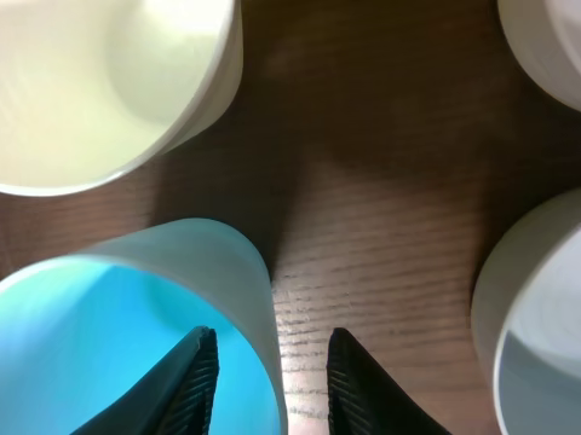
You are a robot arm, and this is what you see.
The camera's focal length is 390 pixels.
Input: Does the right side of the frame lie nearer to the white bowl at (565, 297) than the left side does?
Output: Yes.
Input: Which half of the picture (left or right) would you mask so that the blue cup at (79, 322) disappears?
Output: Left.
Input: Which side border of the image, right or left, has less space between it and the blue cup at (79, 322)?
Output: Left.
